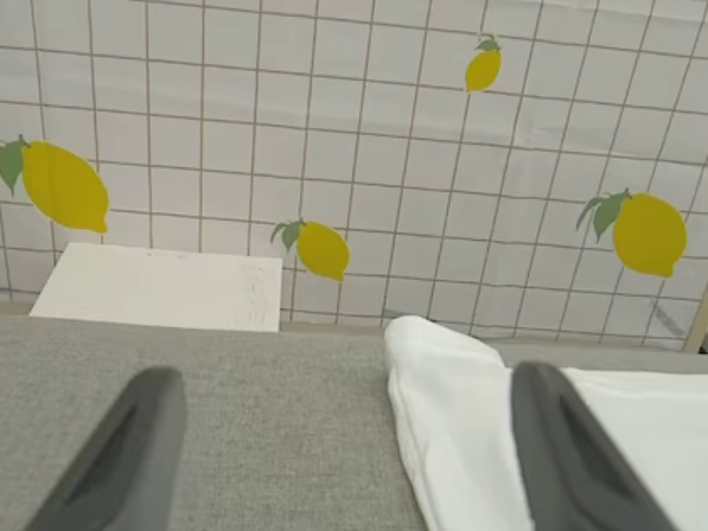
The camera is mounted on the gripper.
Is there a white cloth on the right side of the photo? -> Yes, there is.
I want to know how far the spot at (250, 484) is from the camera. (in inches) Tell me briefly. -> Approximately 10 inches.
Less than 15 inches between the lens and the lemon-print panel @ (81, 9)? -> no
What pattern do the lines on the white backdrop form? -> The lines form a grid of squares, like tiles.
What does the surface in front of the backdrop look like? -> It is a flat grey surface that looks like fabric.
